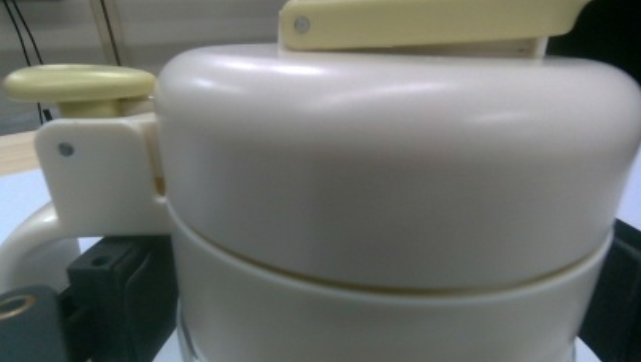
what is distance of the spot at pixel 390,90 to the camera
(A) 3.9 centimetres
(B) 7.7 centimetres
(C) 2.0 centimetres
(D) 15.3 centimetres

(A)

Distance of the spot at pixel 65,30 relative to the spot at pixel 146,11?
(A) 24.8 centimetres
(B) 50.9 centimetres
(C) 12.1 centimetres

(A)

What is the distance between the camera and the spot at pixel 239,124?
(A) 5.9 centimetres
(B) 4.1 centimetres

(B)

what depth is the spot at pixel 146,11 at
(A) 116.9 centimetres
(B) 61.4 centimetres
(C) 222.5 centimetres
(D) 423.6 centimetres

(A)

